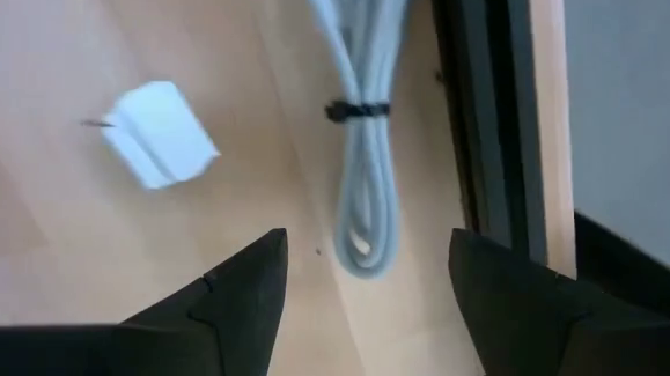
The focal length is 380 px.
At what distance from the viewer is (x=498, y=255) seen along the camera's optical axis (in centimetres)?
8.6

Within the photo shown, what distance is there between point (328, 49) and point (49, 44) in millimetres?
78

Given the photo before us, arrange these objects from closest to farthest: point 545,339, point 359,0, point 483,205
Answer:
point 545,339
point 359,0
point 483,205

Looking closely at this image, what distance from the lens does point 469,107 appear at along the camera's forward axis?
11.1 centimetres

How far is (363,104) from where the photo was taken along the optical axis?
0.105 m

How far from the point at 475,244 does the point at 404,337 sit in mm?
75

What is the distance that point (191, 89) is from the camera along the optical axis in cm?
11.3

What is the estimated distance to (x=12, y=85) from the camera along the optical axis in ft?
0.353

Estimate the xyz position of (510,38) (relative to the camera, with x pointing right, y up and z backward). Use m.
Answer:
(0.048, 0.041, -0.101)

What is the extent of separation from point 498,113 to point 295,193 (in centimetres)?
6.8

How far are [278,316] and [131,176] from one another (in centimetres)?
6.6

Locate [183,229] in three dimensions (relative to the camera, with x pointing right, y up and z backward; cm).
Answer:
(-5.1, -1.4, -12.7)

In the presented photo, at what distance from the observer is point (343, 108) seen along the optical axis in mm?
106

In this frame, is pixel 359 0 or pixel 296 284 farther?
pixel 296 284

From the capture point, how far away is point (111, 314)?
13.4 cm

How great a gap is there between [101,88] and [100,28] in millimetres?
17

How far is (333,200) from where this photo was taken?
13.0cm

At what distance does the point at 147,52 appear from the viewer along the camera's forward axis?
0.109 meters

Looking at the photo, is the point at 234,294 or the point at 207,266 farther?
the point at 207,266

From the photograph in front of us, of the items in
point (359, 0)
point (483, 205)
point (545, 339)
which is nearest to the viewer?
point (545, 339)

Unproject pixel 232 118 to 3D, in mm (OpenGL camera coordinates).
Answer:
(-32, 22, -117)

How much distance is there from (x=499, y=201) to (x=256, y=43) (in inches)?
3.49

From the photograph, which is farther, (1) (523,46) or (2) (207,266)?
(2) (207,266)
